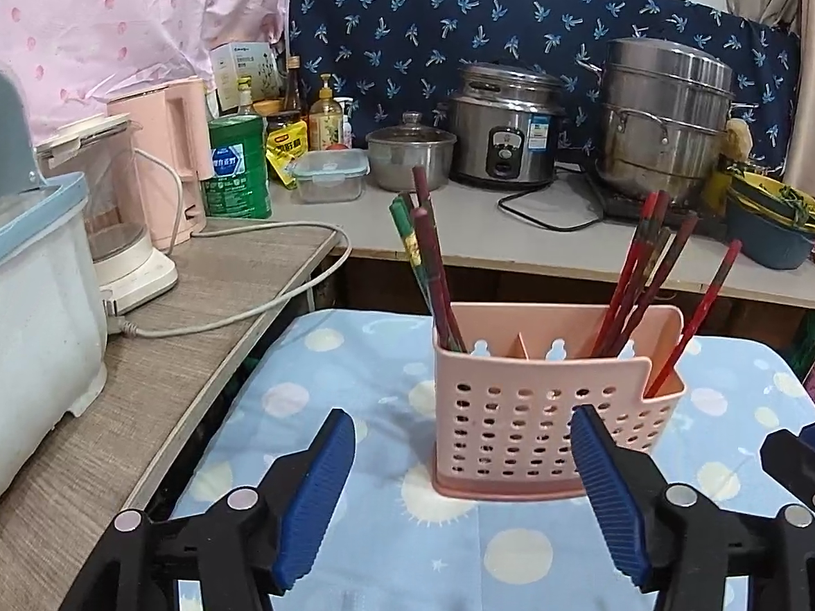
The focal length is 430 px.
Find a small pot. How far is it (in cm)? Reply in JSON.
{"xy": [395, 149], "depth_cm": 78.9}
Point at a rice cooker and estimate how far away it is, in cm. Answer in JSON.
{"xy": [506, 115], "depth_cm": 78.4}
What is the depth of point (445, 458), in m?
0.299
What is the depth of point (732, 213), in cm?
72.6
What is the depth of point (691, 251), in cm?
70.6
